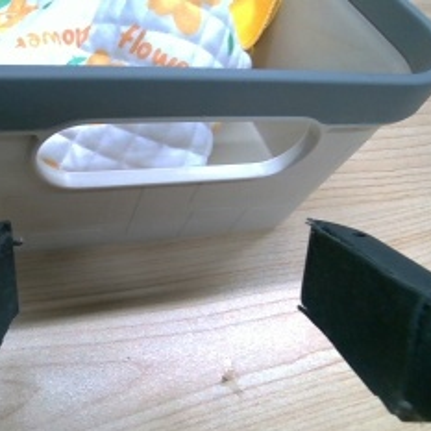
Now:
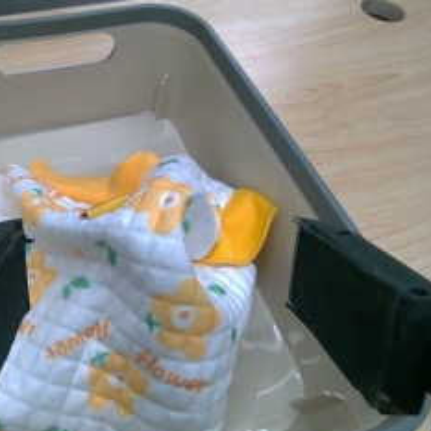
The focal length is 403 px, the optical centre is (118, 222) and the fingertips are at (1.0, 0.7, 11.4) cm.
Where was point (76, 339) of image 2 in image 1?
[53, 37]
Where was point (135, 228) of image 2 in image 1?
out of view
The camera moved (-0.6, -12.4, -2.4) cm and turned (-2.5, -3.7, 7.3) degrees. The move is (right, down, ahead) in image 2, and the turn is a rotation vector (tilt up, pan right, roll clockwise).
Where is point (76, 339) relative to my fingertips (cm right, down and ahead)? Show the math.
Same point in image 1: (53, 37)
Lens distortion: small
Corrected for the turn = (53, 37) rotated by (2.5, 3.7, -7.3) degrees = (54, 26)
Disparity in y = 26 - 339 = -313 px
Pixels from centre = 26 - 222 = -196 px
Depth = (focal length * move down - pixels from centre * move ahead) / disparity = (403 * (-12.4) - (-196) * (-2.4)) / (-313) = (-4997.2 - 470.4) / (-313) = -5467.6 / (-313) = 17.5 cm
Right of the camera = (x - centre x) * depth / focal length = (76 - 118) * 17.5 / 403 = -1.8 cm
Down from the camera = (y - centre y) * depth / focal length = (339 - 222) * 17.5 / 403 = 5.1 cm
Offset = (right, down, depth) - fingertips = (-1.8, 5.1, 17.5) - (1.0, 0.7, 11.4) = (-2.8, 4.4, 6.1) cm
If I closed now, would that point be between the fingertips? no
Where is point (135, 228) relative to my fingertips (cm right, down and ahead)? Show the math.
Same point in image 1: out of view, so can't triangulate
Depth ≈ 15.4 cm
Right of the camera = (x - centre x) * depth / focal length = (135 - 118) * 15.4 / 403 = 0.6 cm
Down from the camera = (y - centre y) * depth / focal length = (228 - 222) * 15.4 / 403 = 0.2 cm
Offset = (right, down, depth) - fingertips = (0.6, 0.2, 15.4) - (1.0, 0.7, 11.4) = (-0.4, -0.5, 4.0) cm
If I closed now, would that point be between the fingertips? no
